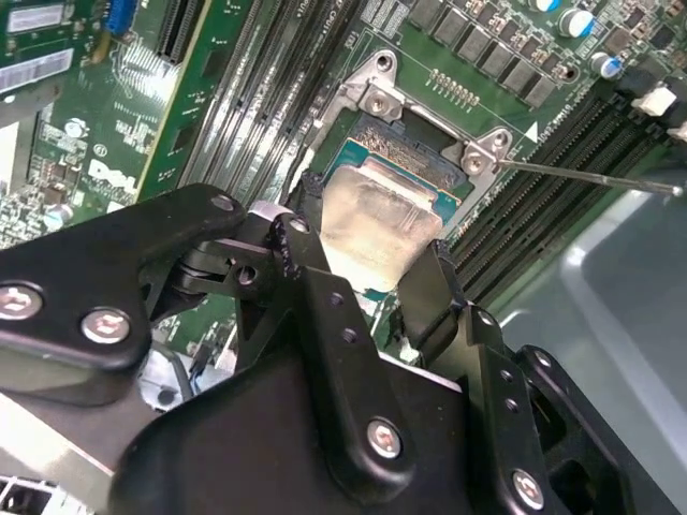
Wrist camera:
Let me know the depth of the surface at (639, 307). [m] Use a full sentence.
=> The surface at (639, 307) has a depth from the camera of 0.160 metres.
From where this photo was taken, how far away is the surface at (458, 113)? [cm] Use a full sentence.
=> Along the camera's viewing axis, the surface at (458, 113) is 16.3 centimetres out.
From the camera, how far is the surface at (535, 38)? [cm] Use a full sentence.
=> In camera coordinates, the surface at (535, 38) has a depth of 14.8 centimetres.
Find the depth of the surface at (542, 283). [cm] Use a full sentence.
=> The range from the camera to the surface at (542, 283) is 20.5 centimetres.
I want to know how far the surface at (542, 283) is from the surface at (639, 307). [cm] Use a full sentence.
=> The surface at (542, 283) and the surface at (639, 307) sit about 4.8 centimetres from each other.
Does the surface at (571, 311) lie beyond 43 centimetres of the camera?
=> no
